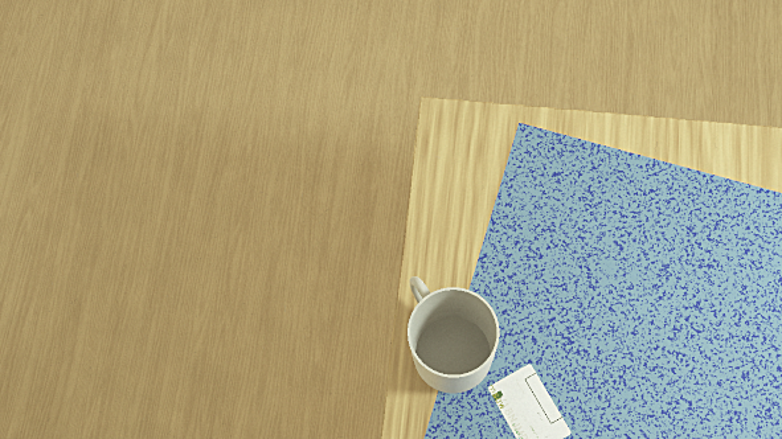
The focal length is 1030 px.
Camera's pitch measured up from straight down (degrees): 19
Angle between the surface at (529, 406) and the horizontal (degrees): 0
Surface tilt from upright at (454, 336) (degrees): 90
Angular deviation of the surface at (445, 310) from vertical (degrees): 2
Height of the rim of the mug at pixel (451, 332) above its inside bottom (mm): 106
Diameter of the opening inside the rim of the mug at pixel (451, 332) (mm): 87
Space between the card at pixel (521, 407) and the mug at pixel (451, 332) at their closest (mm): 10
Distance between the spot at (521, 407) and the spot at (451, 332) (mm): 111
